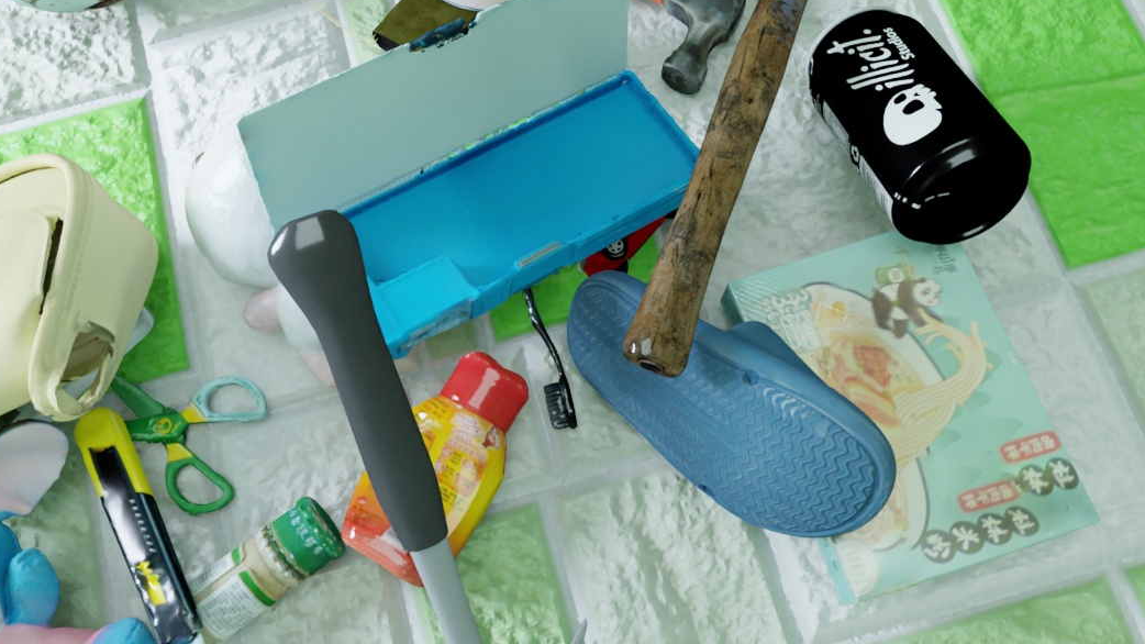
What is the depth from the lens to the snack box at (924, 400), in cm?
58.7
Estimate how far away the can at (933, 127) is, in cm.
60.3
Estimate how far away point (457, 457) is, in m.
0.565
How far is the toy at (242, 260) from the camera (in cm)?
61.8
